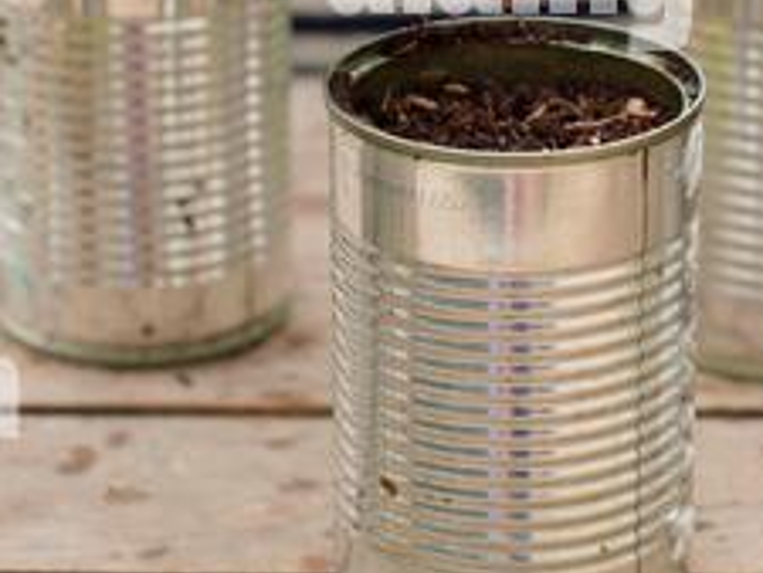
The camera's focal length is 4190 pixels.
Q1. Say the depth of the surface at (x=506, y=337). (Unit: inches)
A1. 31.4

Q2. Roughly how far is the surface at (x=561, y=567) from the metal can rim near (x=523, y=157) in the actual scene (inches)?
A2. 3.4

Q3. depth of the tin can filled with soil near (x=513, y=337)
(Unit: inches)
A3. 31.4

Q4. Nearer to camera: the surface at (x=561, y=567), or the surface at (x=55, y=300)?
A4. surface at (x=561, y=567)

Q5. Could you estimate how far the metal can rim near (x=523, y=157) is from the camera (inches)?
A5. 30.9

